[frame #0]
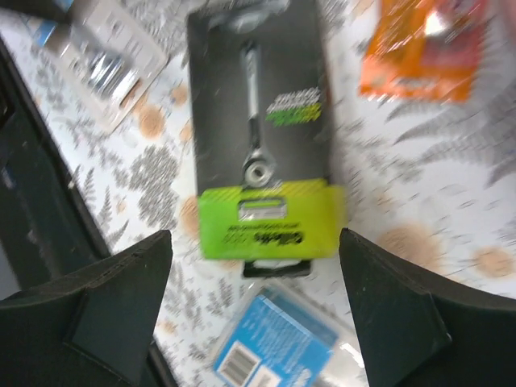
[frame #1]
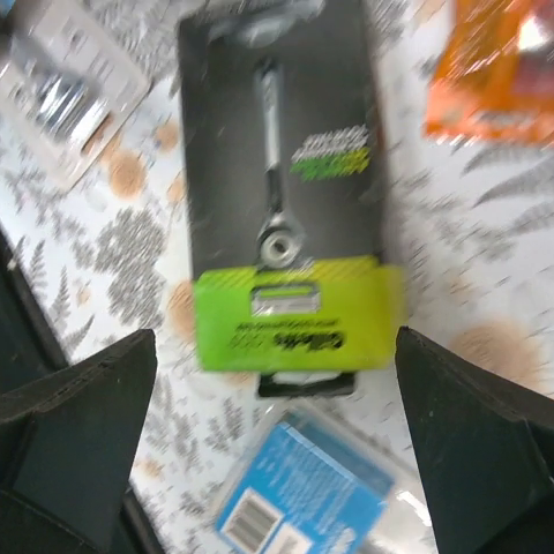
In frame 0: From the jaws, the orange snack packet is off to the right as seen in the photo.
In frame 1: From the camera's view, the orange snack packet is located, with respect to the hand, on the right.
